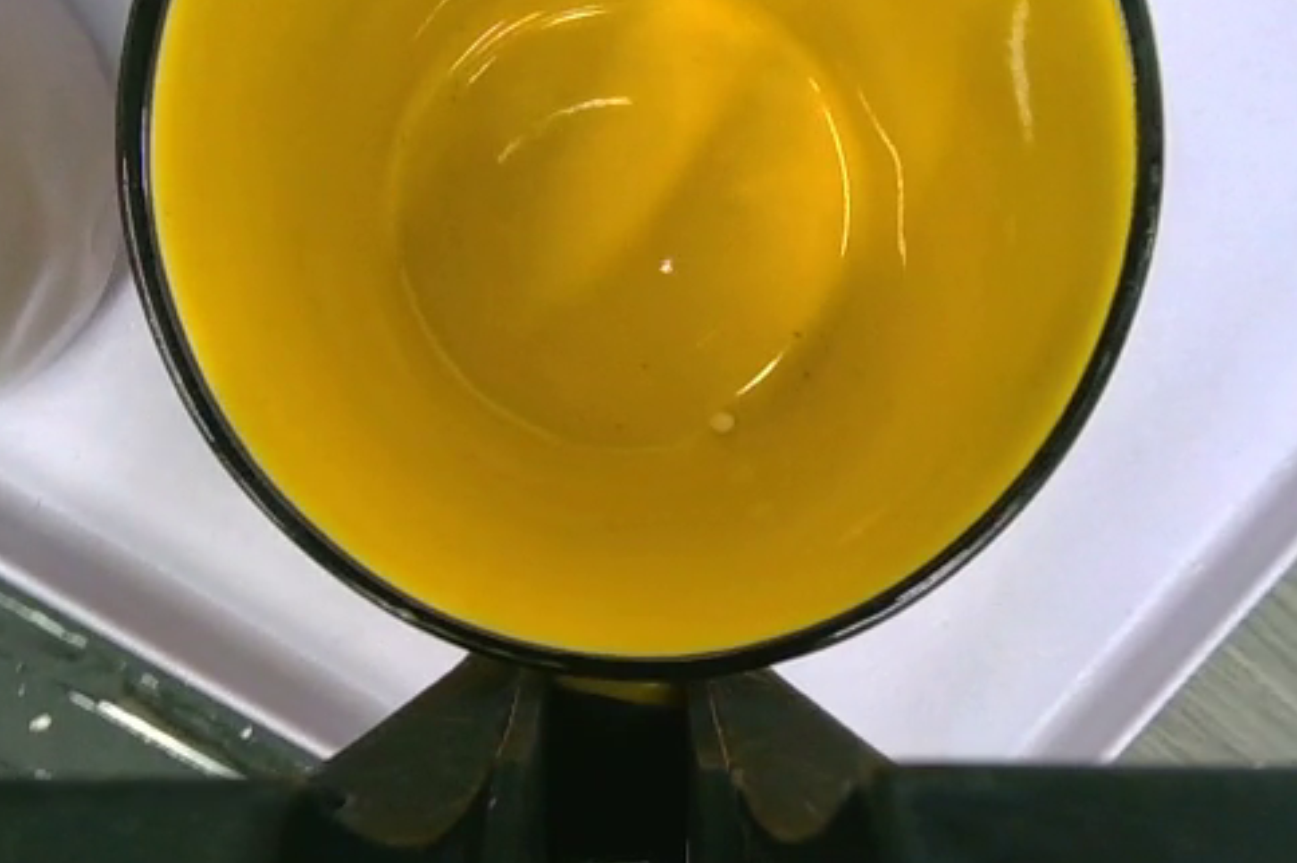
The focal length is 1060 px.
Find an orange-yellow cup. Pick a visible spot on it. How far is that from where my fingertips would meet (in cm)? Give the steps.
Where the fingertips would meet: at (618, 607), depth ≈ 14.9 cm
Orange-yellow cup: at (639, 215), depth ≈ 15.5 cm
Ahead = object depth - fingertip depth = 15.5 - 14.9 = 0.6 cm
Right of the fingertips ≈ 0.3 cm
Down from the fingertips ≈ -5.7 cm
Total distance = √(ahead² + right² + down²) = √(0.6² + 0.3² + (-5.7)²) = 5.7 cm
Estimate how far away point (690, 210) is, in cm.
15.4
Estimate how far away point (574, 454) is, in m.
0.159
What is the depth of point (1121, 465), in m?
0.202
